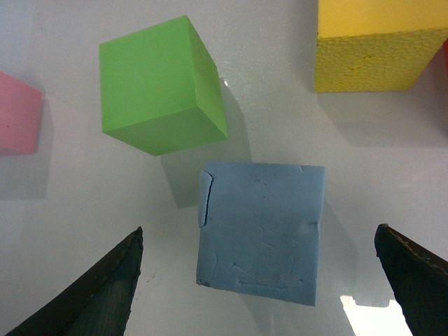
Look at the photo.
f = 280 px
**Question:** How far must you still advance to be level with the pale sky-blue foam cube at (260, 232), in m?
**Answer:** Roughly 0.019 m.

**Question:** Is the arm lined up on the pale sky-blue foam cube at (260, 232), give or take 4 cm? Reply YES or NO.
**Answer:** YES.

